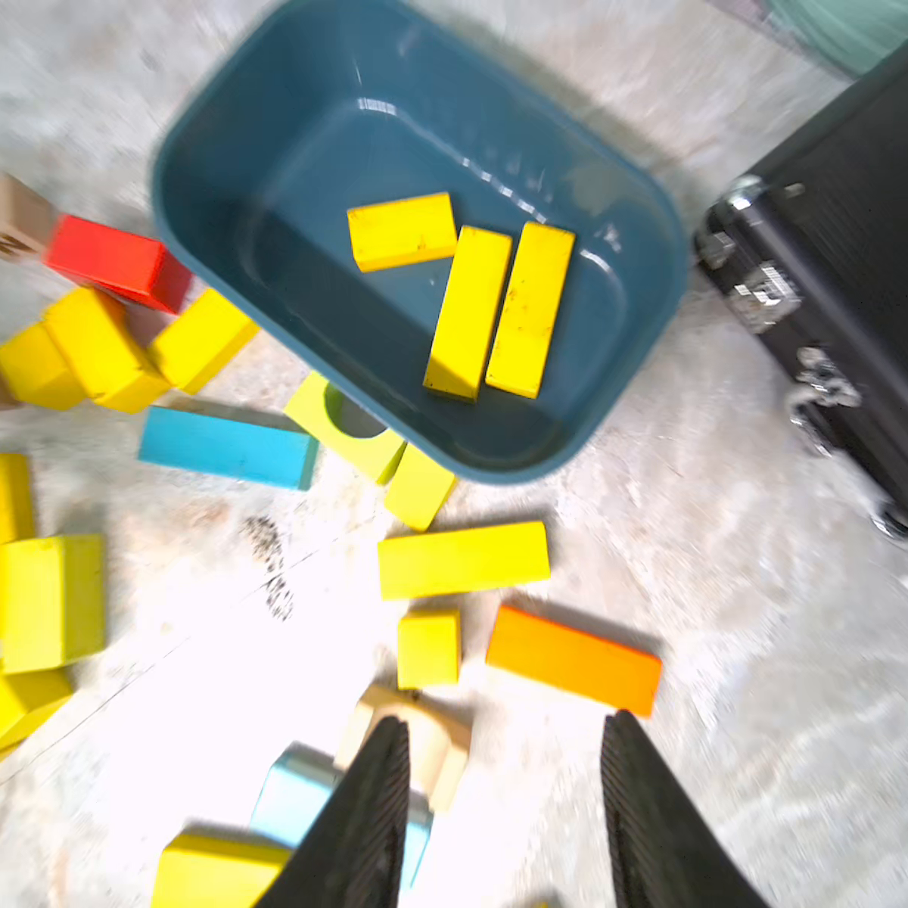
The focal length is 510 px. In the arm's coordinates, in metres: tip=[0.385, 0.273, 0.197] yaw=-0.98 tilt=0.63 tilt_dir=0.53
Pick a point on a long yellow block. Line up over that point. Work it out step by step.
Long yellow block: pixel (544, 250)
Going straight down, the gripper lands at: (476, 608)
Gap right in the image: about 0.036 m
Gap up in the image: about 0.185 m
Image right, in the arm's axes = (cos(yaw), sin(yaw)) = (cos(-0.98), sin(-0.98)) = (0.557, -0.830)
Image up, in the arm's axes = (-sin(yaw), cos(yaw)) = (0.830, 0.557)
Move = gap right * image right + gap up * image up = 0.036 * (0.557, -0.830) + 0.185 * (0.830, 0.557) = (0.174, 0.073) m
New position = tip + move = (0.385, 0.273) + (0.174, 0.073) = (0.559, 0.346) m
Length of the move = sqrt(0.174^2 + 0.073^2) = 0.189 m
Lined up before the move (within 0.02 m)? 0.189 >= 0.02, so no
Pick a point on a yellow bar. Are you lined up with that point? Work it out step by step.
Yellow bar: pixel (493, 556)
Going straight down, the gripper lands at: (476, 608)
Gap right in the image: about 0.008 m
Gap up in the image: about 0.027 m
Image right, in the arm's axes = (cos(yaw), sin(yaw)) = (cos(-0.98), sin(-0.98)) = (0.557, -0.830)
Image up, in the arm's axes = (-sin(yaw), cos(yaw)) = (0.830, 0.557)
Move = gap right * image right + gap up * image up = 0.008 * (0.557, -0.830) + 0.027 * (0.830, 0.557) = (0.027, 0.008) m
New position = tip + move = (0.385, 0.273) + (0.027, 0.008) = (0.412, 0.281) m
Length of the move = sqrt(0.027^2 + 0.008^2) = 0.028 m
Lined up (within 0.02 m)? 0.028 >= 0.02, so no
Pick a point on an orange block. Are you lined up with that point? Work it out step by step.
Orange block: pixel (589, 667)
Going straight down, the gripper lands at: (476, 608)
Gap right in the image: about 0.059 m
Gap up in the image: about -0.027 m
Image right, in the arm's axes = (cos(yaw), sin(yaw)) = (cos(-0.98), sin(-0.98)) = (0.557, -0.830)
Image up, in the arm's axes = (-sin(yaw), cos(yaw)) = (0.830, 0.557)
Move = gap right * image right + gap up * image up = 0.059 * (0.557, -0.830) + (-0.027) * (0.830, 0.557) = (0.010, -0.064) m
New position = tip + move = (0.385, 0.273) + (0.010, -0.064) = (0.395, 0.209) m
Length of the move = sqrt(0.010^2 + (-0.064)^2) = 0.065 m
Lined up (within 0.02 m)? 0.065 >= 0.02, so no
